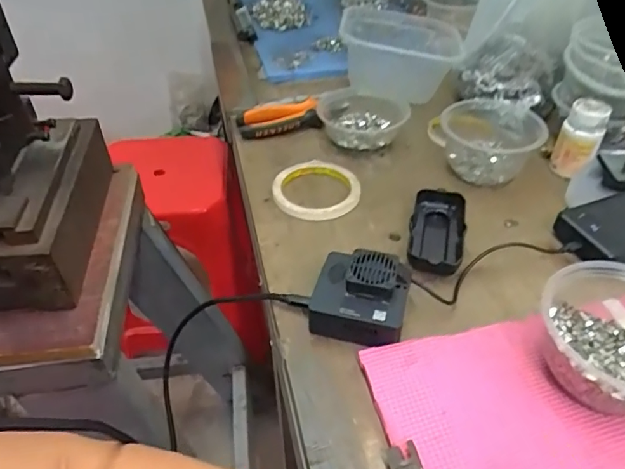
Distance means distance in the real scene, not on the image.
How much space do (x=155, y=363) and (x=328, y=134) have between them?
25.06 inches

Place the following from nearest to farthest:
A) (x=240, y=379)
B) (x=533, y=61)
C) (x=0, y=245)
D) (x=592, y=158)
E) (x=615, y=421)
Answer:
(x=615, y=421) < (x=0, y=245) < (x=592, y=158) < (x=533, y=61) < (x=240, y=379)

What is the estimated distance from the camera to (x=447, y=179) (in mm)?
573

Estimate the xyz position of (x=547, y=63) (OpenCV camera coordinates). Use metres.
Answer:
(0.311, -0.226, 0.664)

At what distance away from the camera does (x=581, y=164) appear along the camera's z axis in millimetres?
573

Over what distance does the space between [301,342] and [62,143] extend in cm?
34.3

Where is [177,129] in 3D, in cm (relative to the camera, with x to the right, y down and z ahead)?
(-41.6, -32.6, 156.9)

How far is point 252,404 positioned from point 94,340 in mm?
708

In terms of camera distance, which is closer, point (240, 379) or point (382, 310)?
point (382, 310)

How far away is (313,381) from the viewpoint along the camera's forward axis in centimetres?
40.2

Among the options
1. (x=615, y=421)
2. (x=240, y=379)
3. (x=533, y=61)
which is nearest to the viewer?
(x=615, y=421)

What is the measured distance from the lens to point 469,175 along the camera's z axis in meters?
0.577

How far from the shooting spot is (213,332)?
2.892 feet

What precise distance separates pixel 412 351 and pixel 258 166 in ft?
0.952

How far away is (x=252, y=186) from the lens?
1.846 ft

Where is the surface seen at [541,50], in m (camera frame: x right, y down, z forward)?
(0.303, -0.243, 0.662)

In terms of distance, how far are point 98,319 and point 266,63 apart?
52.7 cm

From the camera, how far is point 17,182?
49.7 centimetres

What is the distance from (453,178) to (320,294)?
0.248 metres

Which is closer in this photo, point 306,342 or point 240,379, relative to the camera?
point 306,342

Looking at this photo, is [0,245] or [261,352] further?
[261,352]

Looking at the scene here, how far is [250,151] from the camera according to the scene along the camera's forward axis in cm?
60.7

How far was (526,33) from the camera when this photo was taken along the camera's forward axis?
26.07 inches
